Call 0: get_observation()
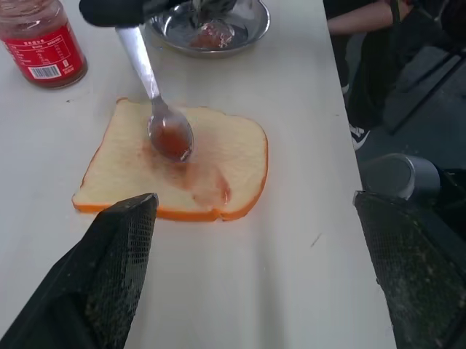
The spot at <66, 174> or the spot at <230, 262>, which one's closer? spot at <230, 262>
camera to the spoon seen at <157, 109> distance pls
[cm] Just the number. 19.2
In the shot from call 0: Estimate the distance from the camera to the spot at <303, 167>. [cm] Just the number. 23.7
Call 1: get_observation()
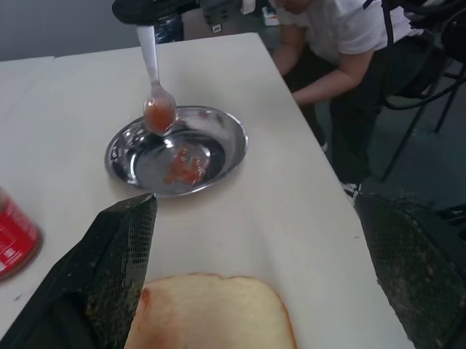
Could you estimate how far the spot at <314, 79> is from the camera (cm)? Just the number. 92.8
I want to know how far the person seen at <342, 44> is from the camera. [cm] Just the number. 76.8
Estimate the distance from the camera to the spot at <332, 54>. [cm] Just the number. 82.6
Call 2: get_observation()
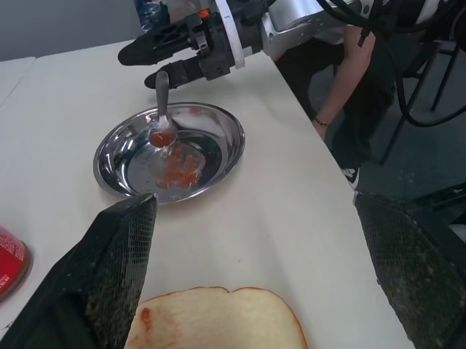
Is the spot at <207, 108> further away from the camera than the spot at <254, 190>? Yes
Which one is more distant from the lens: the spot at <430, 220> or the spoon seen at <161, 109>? spoon seen at <161, 109>
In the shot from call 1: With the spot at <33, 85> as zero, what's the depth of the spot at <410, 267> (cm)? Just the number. -40.3
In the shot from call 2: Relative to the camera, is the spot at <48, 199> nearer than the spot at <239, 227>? No
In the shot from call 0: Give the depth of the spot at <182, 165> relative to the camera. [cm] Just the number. 21.7
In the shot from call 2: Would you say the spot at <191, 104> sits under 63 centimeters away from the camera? Yes
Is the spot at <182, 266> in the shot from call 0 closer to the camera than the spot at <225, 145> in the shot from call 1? Yes
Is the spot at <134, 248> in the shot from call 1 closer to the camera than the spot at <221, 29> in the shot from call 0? Yes
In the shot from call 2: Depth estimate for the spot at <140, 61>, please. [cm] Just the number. 28.9
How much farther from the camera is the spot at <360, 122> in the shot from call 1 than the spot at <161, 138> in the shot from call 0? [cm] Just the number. 72.9
